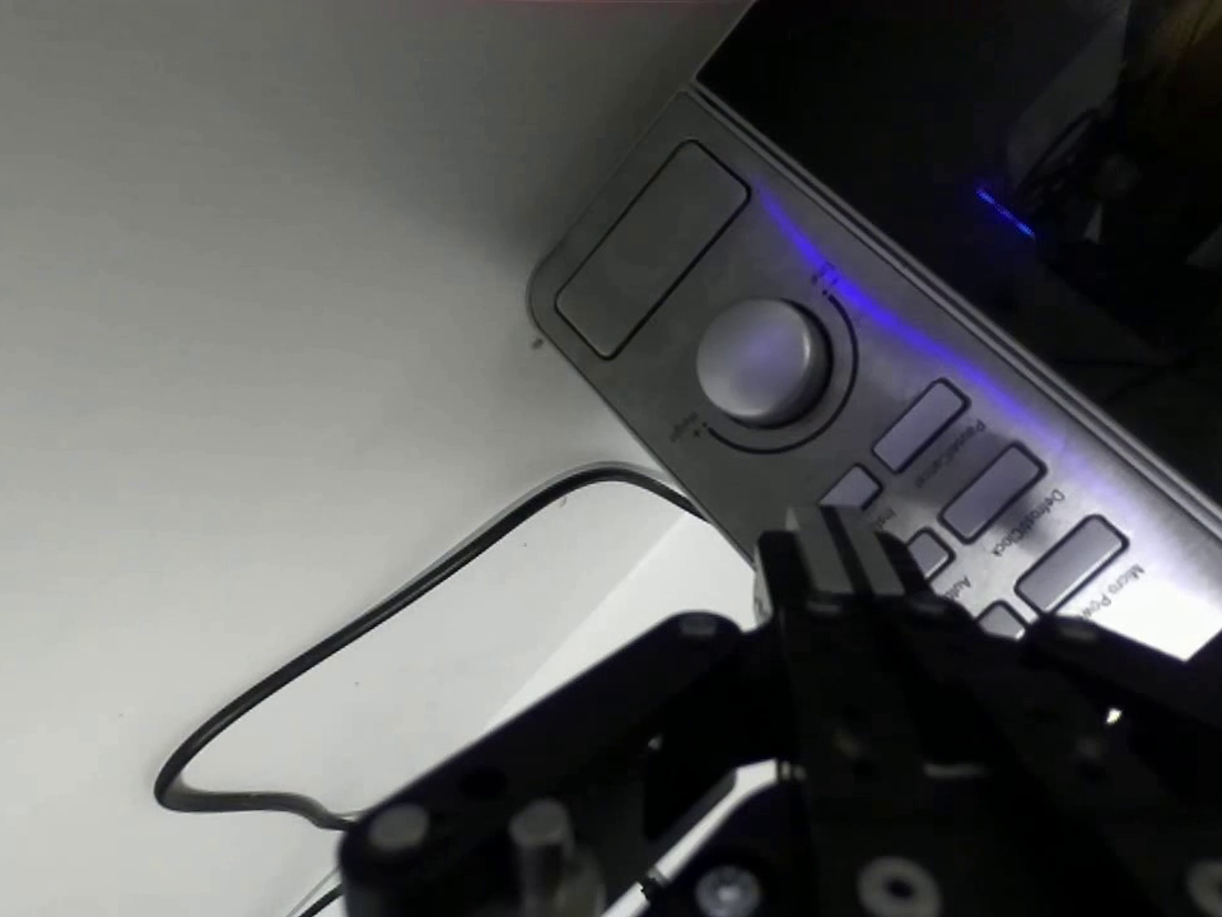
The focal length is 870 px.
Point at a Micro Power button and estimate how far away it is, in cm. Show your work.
Position in the image: (1071, 563)
Edge pixels: (1027, 601), (1112, 526)
Span in pixels = √((1112 − 1027)² + (601 − 526)²) = 113 px
Real span ≈ 2.3 cm
Distance = focal length × real span ÷ span in pixels = 870 × 2.3 ÷ 113 = 17.7 cm
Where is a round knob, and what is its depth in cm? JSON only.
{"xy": [761, 364], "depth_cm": 21.0}
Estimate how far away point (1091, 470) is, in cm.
18.5
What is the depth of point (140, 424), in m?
0.215
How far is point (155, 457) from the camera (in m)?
0.226
